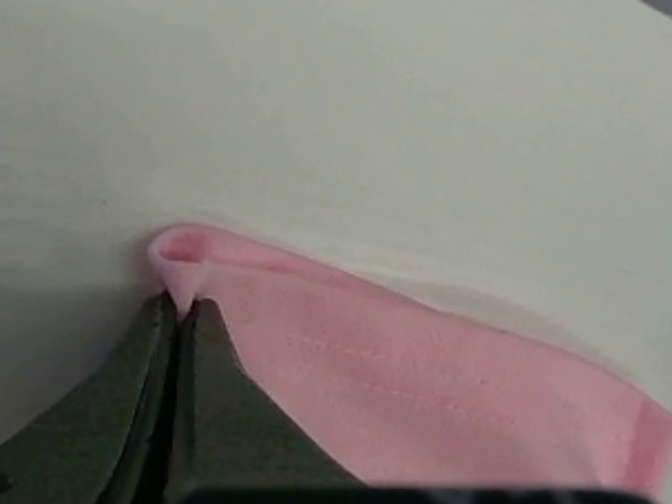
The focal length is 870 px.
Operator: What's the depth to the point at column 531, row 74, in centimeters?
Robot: Looks like 20.2 cm.
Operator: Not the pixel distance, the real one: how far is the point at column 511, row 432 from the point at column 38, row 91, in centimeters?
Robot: Approximately 12.9 cm.
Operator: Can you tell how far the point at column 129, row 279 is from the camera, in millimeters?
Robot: About 148 mm from the camera.
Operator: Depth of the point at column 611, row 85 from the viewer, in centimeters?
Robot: Roughly 21.8 cm from the viewpoint.
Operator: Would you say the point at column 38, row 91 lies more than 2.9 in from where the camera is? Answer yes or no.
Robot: yes
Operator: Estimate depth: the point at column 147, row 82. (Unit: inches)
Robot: It's 5.8 in away.
